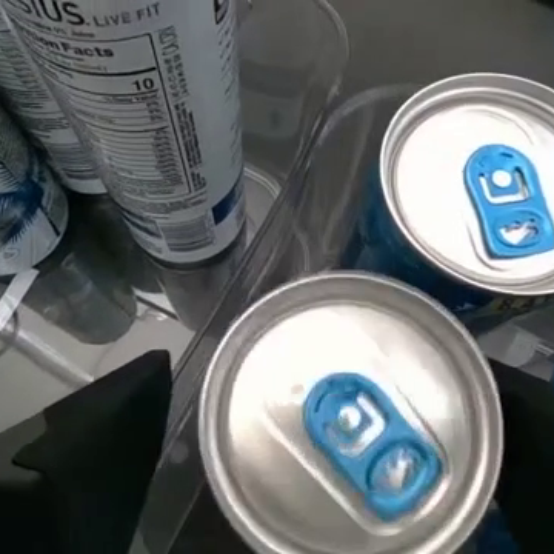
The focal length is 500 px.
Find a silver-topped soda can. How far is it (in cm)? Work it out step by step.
Position in the image: (350, 414)
Edge pixels: (199, 413), (499, 413)
Span in pixels = 499 − 199 = 300 px
Physical span ≈ 5.4 cm
Distance = focal length × physical span ÷ span in pixels = 500 × 5.4 ÷ 300 = 9.0 cm
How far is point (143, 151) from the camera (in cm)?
14.6
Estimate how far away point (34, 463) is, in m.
0.059
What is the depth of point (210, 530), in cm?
20.4
